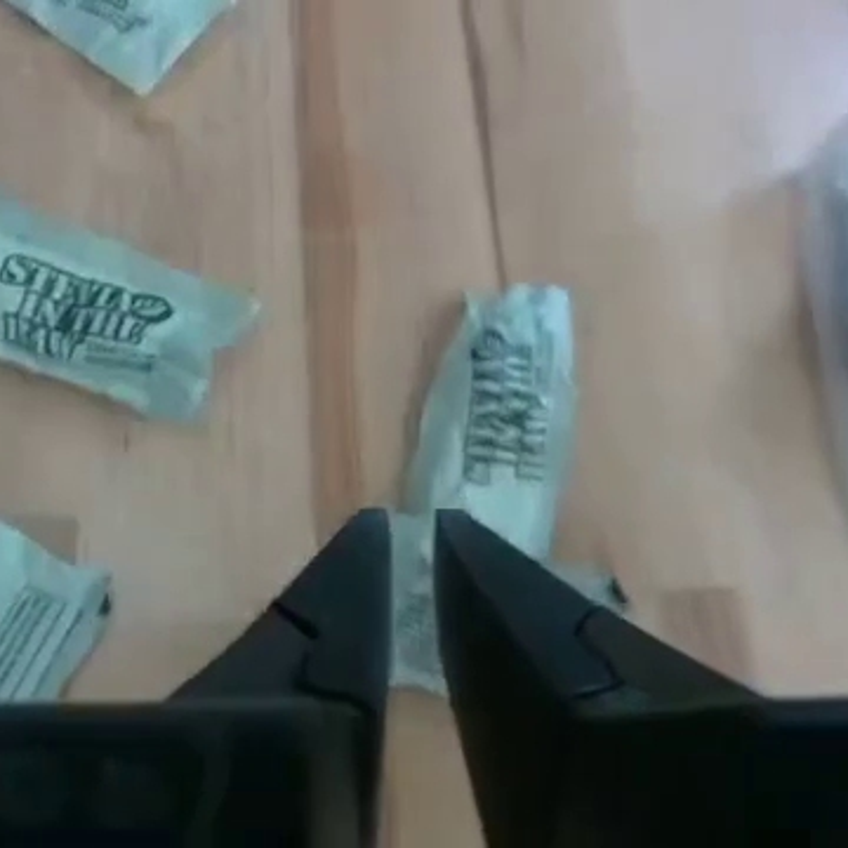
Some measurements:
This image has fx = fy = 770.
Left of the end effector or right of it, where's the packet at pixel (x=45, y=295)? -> Going by the photo, left.
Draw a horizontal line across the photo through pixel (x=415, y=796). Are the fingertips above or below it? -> In the photo, the fingertips are above pixel (x=415, y=796).
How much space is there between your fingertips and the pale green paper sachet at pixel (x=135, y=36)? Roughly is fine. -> Approximately 13 cm.
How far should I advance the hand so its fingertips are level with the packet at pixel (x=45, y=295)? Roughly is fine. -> Looks like 5 cm.
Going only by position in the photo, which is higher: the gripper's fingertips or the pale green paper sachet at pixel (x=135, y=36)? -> The pale green paper sachet at pixel (x=135, y=36) is higher in the photo.
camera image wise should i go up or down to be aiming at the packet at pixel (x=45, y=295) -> The answer is up.
